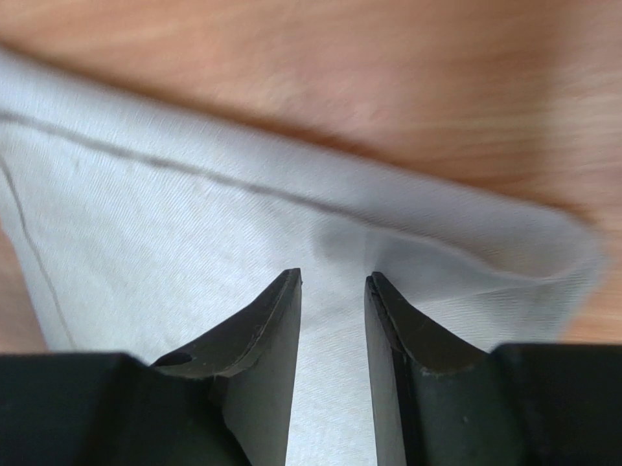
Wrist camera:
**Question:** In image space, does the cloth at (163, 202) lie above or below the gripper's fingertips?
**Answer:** Above.

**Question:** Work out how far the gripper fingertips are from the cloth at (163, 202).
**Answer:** 87 millimetres.

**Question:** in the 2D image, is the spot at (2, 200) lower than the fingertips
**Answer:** No.

